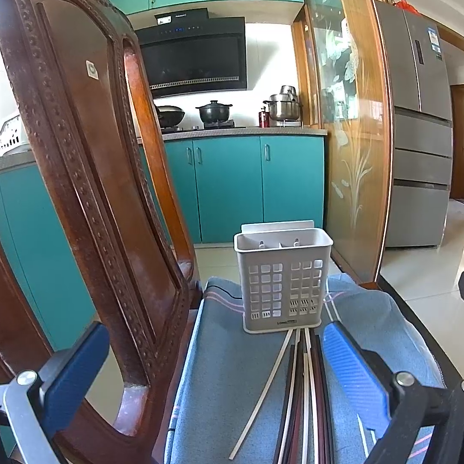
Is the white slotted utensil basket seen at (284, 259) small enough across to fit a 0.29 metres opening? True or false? True.
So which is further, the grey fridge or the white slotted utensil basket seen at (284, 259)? The grey fridge.
